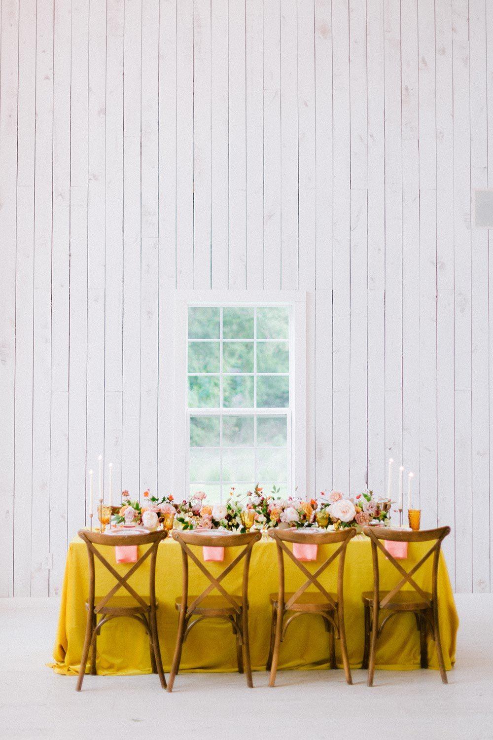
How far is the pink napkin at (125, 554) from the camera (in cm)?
358.0
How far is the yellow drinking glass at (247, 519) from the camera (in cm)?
386.9
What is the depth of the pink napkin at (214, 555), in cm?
360.5
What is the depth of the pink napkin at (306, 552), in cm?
364.1
